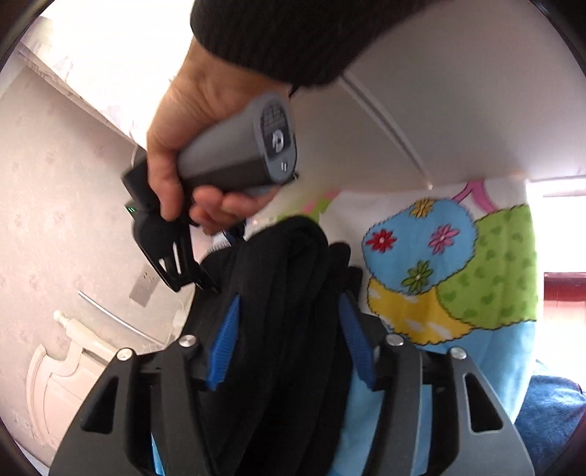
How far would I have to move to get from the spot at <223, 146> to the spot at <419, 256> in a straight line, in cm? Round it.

15 cm.

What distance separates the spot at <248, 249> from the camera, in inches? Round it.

5 in.

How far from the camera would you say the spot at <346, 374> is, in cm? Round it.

13 cm.

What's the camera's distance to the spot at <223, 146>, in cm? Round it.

10 cm.

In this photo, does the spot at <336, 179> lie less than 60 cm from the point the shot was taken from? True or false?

True.

